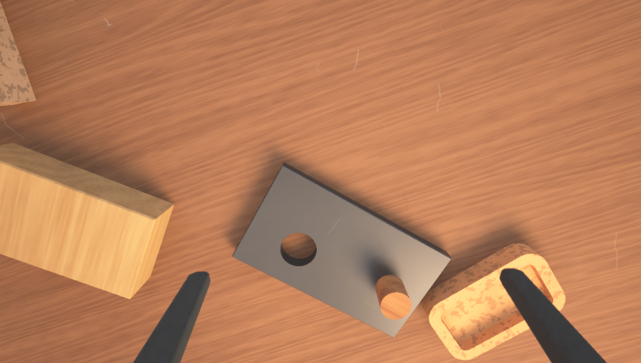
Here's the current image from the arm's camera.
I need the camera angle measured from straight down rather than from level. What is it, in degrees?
15
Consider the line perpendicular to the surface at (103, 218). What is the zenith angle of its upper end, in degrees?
0
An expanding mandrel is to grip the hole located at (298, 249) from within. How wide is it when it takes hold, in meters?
0.02
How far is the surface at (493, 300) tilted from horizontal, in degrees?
0
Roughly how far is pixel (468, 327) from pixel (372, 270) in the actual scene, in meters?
0.08
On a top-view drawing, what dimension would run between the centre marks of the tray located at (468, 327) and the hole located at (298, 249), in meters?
0.13
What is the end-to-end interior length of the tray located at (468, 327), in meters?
0.07
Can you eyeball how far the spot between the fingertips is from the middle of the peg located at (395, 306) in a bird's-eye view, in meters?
0.07
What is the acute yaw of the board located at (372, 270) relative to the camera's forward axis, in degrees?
60
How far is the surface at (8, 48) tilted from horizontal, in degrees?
90
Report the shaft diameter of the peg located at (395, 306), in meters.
0.02
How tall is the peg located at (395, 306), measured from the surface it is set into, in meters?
0.02
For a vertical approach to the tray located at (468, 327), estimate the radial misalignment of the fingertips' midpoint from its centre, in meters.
0.13
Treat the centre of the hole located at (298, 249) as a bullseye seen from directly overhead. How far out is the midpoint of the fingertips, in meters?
0.05
